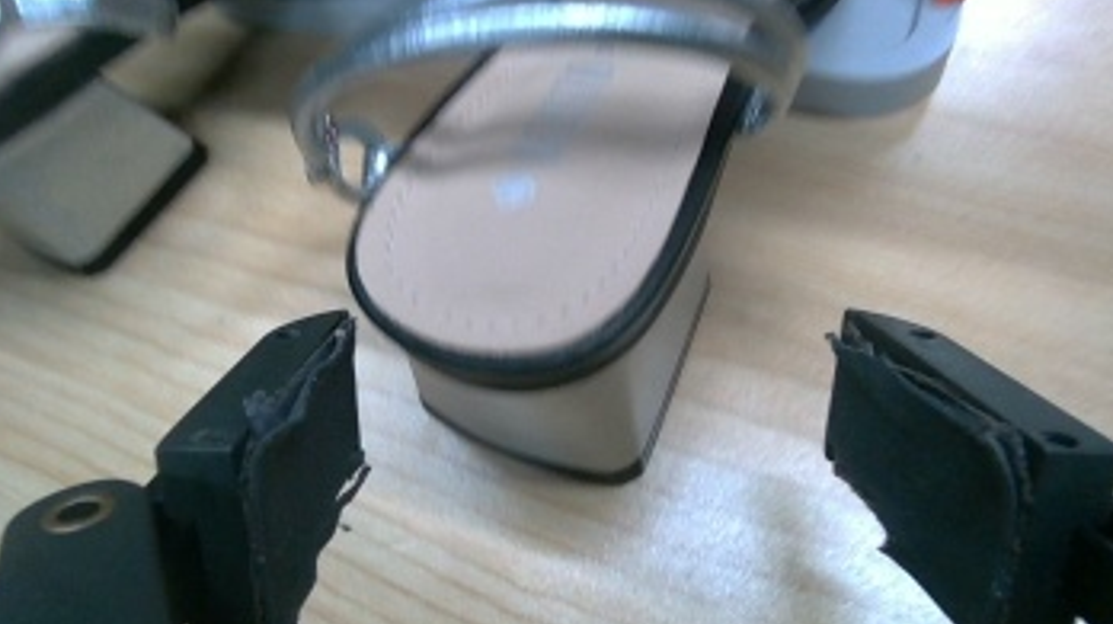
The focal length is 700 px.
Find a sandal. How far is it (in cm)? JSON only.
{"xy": [526, 273], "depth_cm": 10.2}
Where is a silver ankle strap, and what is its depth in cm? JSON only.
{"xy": [474, 17], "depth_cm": 10.7}
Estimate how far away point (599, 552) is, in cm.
13.0
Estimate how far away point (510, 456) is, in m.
0.141
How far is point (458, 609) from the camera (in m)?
0.129
